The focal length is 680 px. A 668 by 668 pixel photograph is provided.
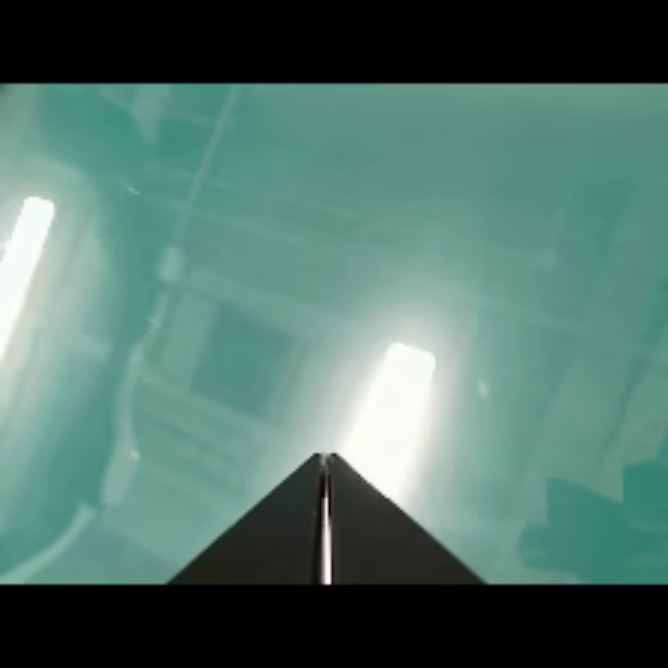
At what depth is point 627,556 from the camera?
0.34 meters

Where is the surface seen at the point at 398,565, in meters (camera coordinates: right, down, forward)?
(0.017, 0.031, 0.110)

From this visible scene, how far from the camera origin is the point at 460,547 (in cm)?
36.6

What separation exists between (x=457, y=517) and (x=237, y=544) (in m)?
0.28

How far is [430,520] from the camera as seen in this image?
14.74 inches

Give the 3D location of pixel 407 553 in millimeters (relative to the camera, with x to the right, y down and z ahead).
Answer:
(19, 30, 114)

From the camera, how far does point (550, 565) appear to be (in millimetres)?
349

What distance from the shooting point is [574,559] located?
13.55 inches

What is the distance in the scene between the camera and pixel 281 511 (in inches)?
5.22

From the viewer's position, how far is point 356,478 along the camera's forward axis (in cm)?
15.1

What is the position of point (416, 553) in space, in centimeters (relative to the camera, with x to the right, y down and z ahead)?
(2.1, 3.0, 11.4)

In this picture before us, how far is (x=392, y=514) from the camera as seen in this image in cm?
13.1

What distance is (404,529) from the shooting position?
4.89 inches

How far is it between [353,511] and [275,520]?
1.7cm
